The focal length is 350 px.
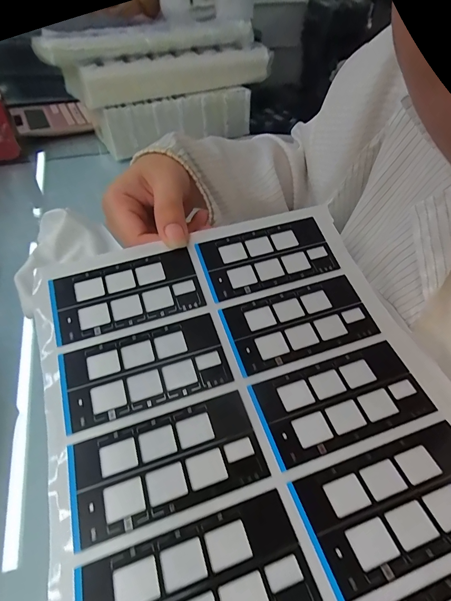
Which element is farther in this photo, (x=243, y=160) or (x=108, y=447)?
(x=243, y=160)

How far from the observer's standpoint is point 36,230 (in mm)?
754

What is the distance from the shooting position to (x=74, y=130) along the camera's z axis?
1.788ft

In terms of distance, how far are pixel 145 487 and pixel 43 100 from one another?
0.72 m

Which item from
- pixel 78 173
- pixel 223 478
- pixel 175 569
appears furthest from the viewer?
pixel 78 173

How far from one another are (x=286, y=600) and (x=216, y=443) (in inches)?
2.59

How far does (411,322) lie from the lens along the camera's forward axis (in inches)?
10.19

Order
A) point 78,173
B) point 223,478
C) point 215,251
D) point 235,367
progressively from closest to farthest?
point 223,478 < point 235,367 < point 215,251 < point 78,173

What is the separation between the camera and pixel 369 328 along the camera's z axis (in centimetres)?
21.1

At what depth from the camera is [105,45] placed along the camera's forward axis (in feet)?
1.45

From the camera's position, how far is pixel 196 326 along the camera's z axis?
0.686ft

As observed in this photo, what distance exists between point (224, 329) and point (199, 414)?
5.2 centimetres

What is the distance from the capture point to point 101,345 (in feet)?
0.66

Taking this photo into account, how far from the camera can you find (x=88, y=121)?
52.4 centimetres

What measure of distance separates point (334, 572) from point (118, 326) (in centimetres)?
15.8

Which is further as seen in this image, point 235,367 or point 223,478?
point 235,367

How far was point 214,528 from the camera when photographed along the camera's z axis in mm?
150

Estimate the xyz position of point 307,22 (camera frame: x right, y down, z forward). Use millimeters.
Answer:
(487, -1655, 2055)

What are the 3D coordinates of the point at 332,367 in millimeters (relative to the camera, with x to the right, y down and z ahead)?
(61, 38, 198)

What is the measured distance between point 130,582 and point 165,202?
0.663 feet

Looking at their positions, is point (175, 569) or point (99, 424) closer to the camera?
point (175, 569)

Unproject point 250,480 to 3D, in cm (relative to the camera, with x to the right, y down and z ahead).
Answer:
(1.2, 8.5, 16.2)

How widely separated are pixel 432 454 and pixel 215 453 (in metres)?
0.11
